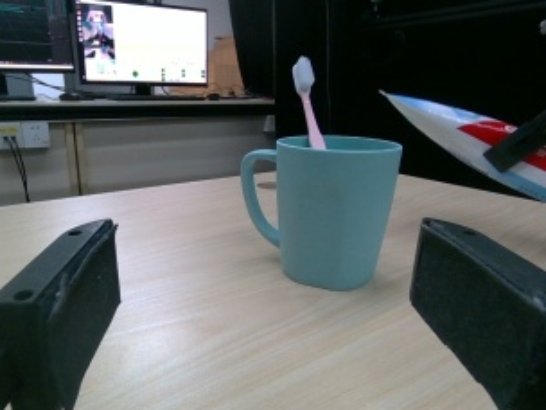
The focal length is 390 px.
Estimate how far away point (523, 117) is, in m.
1.06
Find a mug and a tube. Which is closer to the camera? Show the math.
Mug: pixel (325, 211), depth ≈ 25.8 cm
Tube: pixel (471, 135), depth ≈ 34.5 cm
Compare the depths: 25.8 < 34.5
Closer: mug
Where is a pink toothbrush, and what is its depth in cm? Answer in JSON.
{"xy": [313, 126], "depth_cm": 31.7}
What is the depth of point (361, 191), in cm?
24.9
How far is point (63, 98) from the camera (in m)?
1.51
